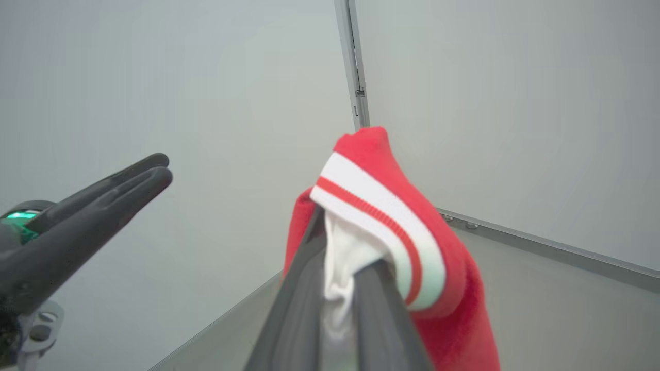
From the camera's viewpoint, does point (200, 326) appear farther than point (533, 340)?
Yes

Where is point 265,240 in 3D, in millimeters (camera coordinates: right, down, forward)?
(-186, 165, 730)

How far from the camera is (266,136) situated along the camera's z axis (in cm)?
65.2

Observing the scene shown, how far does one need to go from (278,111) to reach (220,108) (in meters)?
0.147

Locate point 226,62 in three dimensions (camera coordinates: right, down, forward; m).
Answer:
(-0.227, -0.268, 0.550)

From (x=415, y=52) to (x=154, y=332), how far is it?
985mm

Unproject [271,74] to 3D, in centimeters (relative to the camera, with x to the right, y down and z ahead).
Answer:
(-14.4, -27.1, 62.1)

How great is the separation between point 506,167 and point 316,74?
0.576m

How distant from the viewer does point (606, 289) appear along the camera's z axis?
1.965ft

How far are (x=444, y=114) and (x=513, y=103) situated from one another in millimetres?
170

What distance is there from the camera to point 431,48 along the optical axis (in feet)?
2.198

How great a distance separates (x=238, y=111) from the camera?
1.934 ft

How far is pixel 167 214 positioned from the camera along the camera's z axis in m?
0.542

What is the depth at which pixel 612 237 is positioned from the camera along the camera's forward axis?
560 millimetres

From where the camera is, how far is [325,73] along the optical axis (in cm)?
73.2

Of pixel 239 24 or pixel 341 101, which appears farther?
pixel 341 101

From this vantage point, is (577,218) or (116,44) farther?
(577,218)

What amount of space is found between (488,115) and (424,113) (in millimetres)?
174

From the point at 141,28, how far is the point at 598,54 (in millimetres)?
864

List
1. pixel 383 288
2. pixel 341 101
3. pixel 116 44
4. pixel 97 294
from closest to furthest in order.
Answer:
pixel 383 288 → pixel 116 44 → pixel 97 294 → pixel 341 101

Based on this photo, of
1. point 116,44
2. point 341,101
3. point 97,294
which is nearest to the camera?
point 116,44

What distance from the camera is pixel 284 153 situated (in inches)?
27.57

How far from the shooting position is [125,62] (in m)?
0.443
